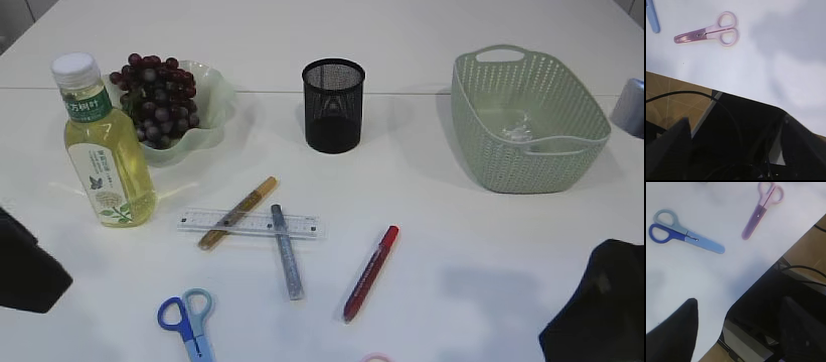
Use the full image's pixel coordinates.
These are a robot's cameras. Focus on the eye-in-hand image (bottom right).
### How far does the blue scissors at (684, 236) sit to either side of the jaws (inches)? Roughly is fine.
3 in to the left.

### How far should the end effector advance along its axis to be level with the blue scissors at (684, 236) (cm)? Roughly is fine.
21 cm.

